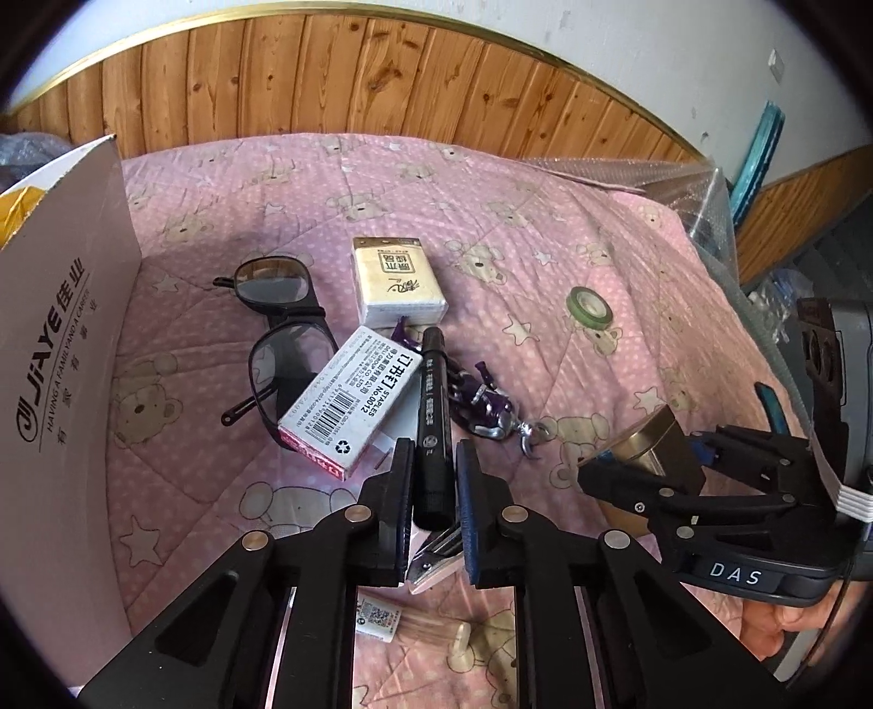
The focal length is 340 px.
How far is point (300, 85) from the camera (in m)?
0.34
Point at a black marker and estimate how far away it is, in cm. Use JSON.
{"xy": [435, 471], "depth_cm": 10.8}
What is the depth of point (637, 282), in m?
0.36
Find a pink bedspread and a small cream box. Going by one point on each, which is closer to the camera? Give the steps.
Pink bedspread: pixel (510, 235), depth ≈ 33.9 cm
Small cream box: pixel (395, 281), depth ≈ 21.2 cm
Depths: 21.2 < 33.9
Closer: small cream box
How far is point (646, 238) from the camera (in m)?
0.50
